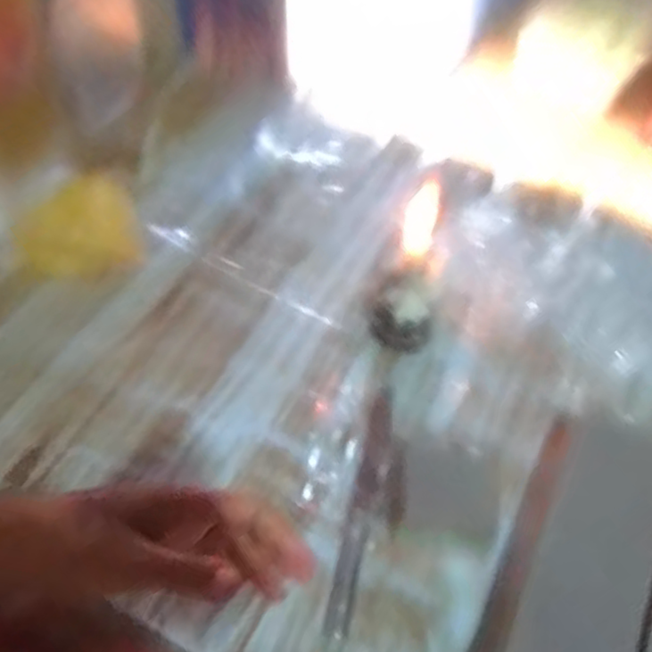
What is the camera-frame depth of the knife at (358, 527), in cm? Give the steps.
Edges: (388, 388), (335, 637)
Actual size parallel to the image plane ≈ 19.3 cm
Size in the image = √((388 - 335)² + (637 - 388)²) = 255 px
Focal length ≈ 680 px
Depth = focal length · actual size / size in the image = 680 · 19.3 / 255 = 51.5 cm
